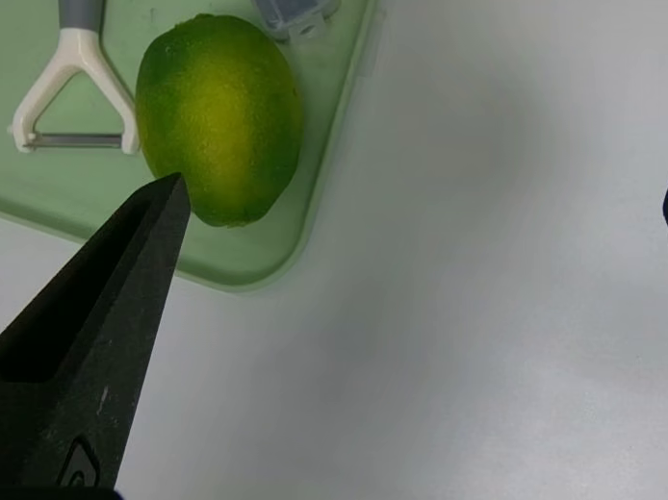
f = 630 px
### Would pulling the fruit located at <218, 103> toward the peeler mean dragging it to the right in the image?
No.

### If the peeler were packed so it is in the same image column as the fruit located at <218, 103>, would that mean pushing it right?
Yes.

